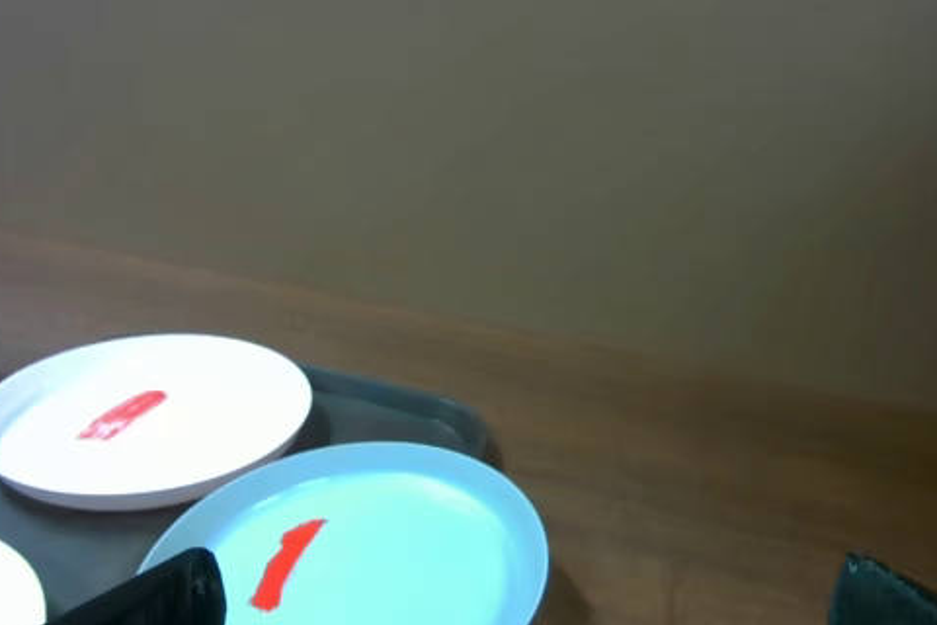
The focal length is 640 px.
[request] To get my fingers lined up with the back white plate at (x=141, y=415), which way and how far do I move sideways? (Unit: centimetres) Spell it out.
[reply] Twenty-five centimetres to the left.
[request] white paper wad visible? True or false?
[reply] False.
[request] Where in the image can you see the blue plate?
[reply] (x=348, y=575)
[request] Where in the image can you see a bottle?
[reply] Not in this picture.
